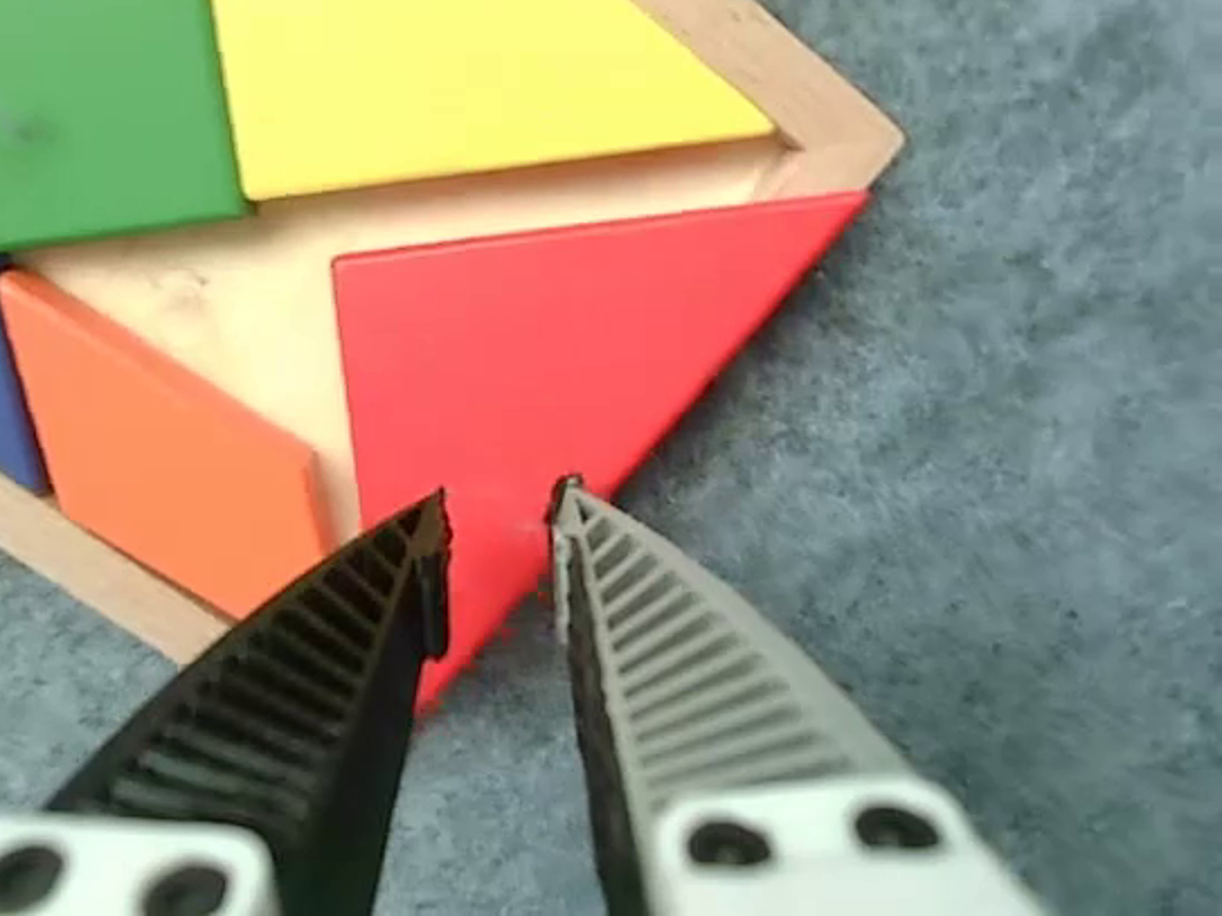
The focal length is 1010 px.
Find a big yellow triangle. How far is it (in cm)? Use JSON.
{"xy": [437, 25], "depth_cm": 12.5}
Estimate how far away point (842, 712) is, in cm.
8.7
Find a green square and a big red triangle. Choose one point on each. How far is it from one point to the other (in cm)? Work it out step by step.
Green square: at (77, 86), depth ~ 12.7 cm
Big red triangle: at (525, 343), depth ~ 13.1 cm
Offset in the image plane ~ 6.4 cm
Depth offset = 13.1 - 12.7 = 0.4 cm
Total distance = sqrt(offset in the image plane**2 + depth offset**2) = sqrt(6.4**2 + 0.4**2) = 6.4 cm
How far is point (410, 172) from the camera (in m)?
0.13
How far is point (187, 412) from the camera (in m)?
0.14
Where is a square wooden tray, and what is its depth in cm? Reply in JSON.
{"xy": [806, 93], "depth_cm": 12.7}
